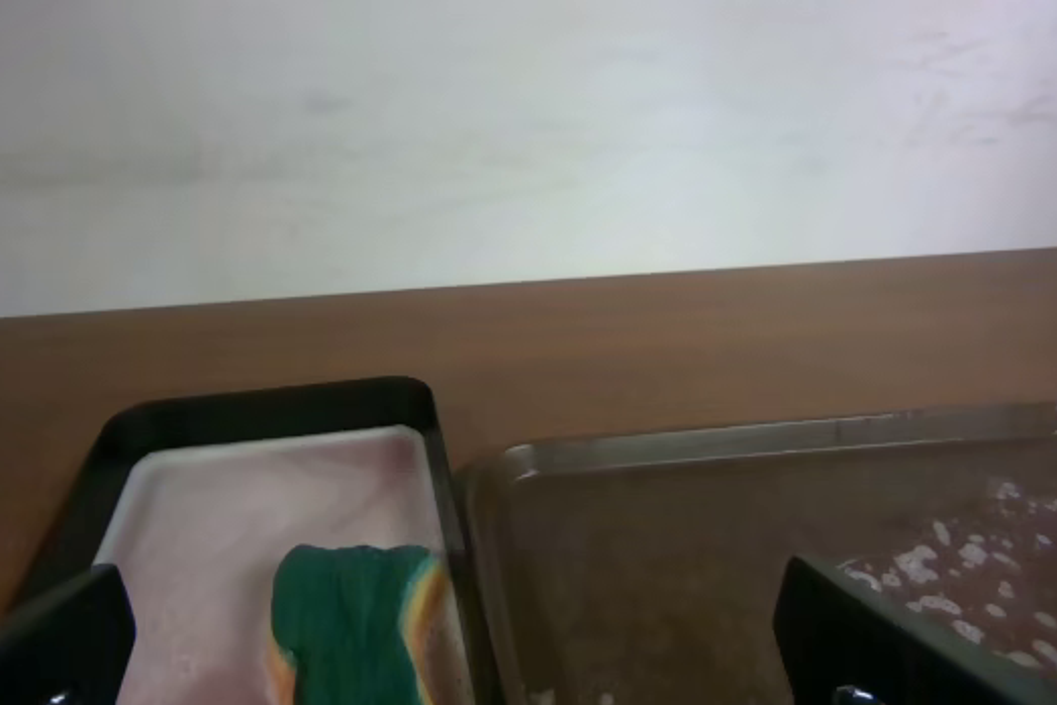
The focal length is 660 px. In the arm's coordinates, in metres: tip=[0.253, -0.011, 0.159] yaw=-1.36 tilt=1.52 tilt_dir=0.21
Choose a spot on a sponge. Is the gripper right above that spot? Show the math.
Sponge: at (356, 594)
Spot straight below the gripper: below the image
Offset right in the image ~ -0.044 m
Offset up in the image ~ 0.119 m
Image right, in the arm's axes = (cos(yaw), sin(yaw)) = (cos(-1.36), sin(-1.36)) = (0.209, -0.978)
Image up, in the arm's axes = (-sin(yaw), cos(yaw)) = (0.978, 0.209)
Move = offset right * image right + offset up * image up = -0.044 * (0.209, -0.978) + 0.119 * (0.978, 0.209) = (0.107, 0.068) m
Goal = tip + move = (0.253, -0.011) + (0.107, 0.068) = (0.360, 0.057) m
Length of the move = sqrt(0.107**2 + 0.068**2) = 0.127 m
Lined up (within 0.02 m)? 0.127 >= 0.02, so no
